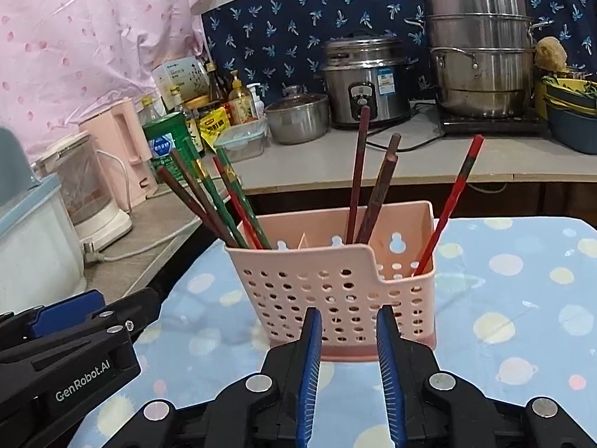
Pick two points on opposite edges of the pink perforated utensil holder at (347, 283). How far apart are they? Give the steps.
True size ≈ 15.7 cm
Edge pixels: (328, 209), (341, 360)
Apparent size = sqrt((341 - 328)^2 + (360 - 209)^2) = 152 px
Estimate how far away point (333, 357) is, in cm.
34.1
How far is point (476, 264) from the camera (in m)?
0.430
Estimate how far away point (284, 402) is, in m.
0.074
